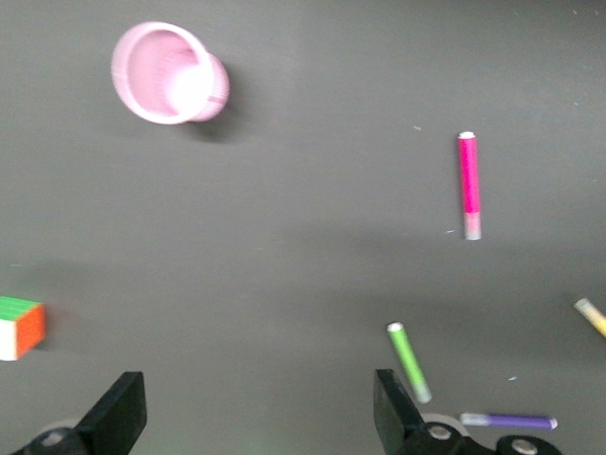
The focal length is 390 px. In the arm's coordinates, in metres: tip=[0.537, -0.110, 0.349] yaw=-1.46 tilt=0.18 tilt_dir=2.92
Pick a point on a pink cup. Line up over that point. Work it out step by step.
Pink cup: at (171, 81)
Spot straight below the gripper: (293, 225)
Error right in the picture ≈ -0.141 m
Error up in the picture ≈ 0.175 m
Picture right, in the arm's axes = (cos(yaw), sin(yaw)) = (cos(-1.46), sin(-1.46)) = (0.111, -0.994)
Picture up, in the arm's axes = (-sin(yaw), cos(yaw)) = (0.994, 0.111)
Move = error right × picture right + error up × picture up = -0.141 × (0.111, -0.994) + 0.175 × (0.994, 0.111) = (0.158, 0.160) m
Goal = tip + move = (0.537, -0.110) + (0.158, 0.160) = (0.695, 0.050) m
Distance to move = √(0.158² + 0.160²) = 0.225 m
Lined up to begin with (within 0.02 m)? 0.225 ≥ 0.02, so no
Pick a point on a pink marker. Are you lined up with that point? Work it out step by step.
Pink marker: at (465, 139)
Spot straight below the gripper: (293, 225)
Error right in the picture ≈ 0.205 m
Error up in the picture ≈ 0.104 m
Picture right, in the arm's axes = (cos(yaw), sin(yaw)) = (cos(-1.46), sin(-1.46)) = (0.111, -0.994)
Picture up, in the arm's axes = (-sin(yaw), cos(yaw)) = (0.994, 0.111)
Move = error right × picture right + error up × picture up = 0.205 × (0.111, -0.994) + 0.104 × (0.994, 0.111) = (0.126, -0.192) m
Goal = tip + move = (0.537, -0.110) + (0.126, -0.192) = (0.663, -0.302) m
Distance to move = √(0.126² + (-0.192)²) = 0.230 m
Lined up (within 0.02 m)? 0.230 ≥ 0.02, so no
